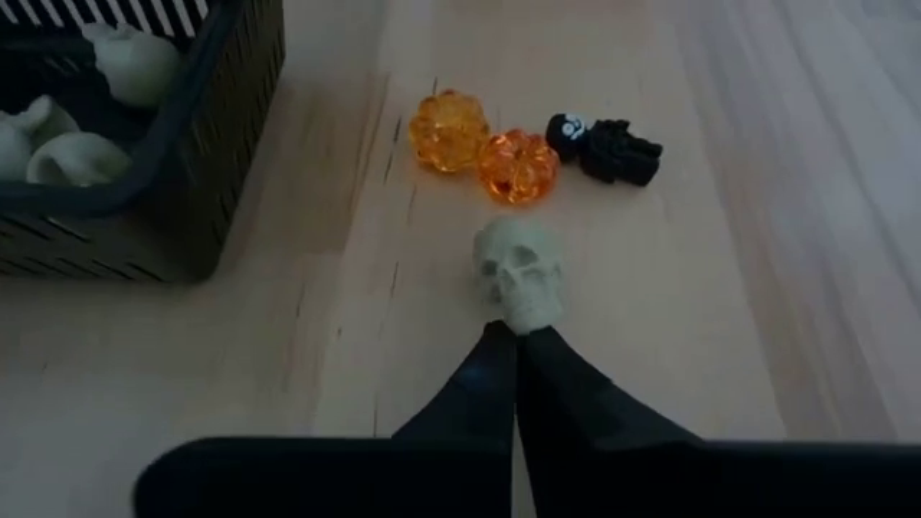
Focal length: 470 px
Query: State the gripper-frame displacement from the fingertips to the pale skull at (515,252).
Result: 0.1 cm to the right / 2.1 cm up / 0.2 cm forward
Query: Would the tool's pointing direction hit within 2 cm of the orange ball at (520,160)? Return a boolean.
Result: false
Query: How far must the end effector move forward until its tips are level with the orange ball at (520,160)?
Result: ~4.1 cm
